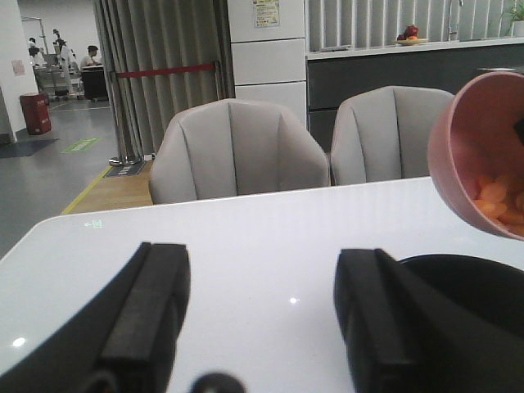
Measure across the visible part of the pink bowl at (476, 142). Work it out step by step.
Actual span ≈ 11.5 cm
Edge pixels: (476, 78), (476, 227)
Apparent span = 227 − 78 = 149 px
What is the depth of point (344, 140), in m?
1.135
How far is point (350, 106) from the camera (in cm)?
119.8
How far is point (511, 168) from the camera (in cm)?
35.1
